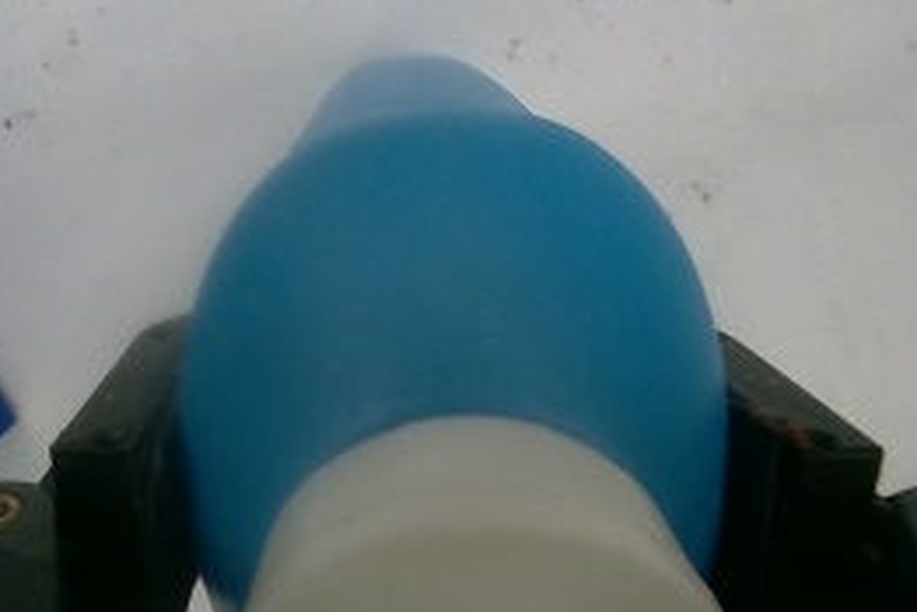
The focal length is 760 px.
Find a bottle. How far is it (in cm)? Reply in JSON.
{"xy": [453, 386], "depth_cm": 7.0}
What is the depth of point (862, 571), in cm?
7.3
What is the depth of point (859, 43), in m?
0.193
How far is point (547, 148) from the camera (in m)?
0.080
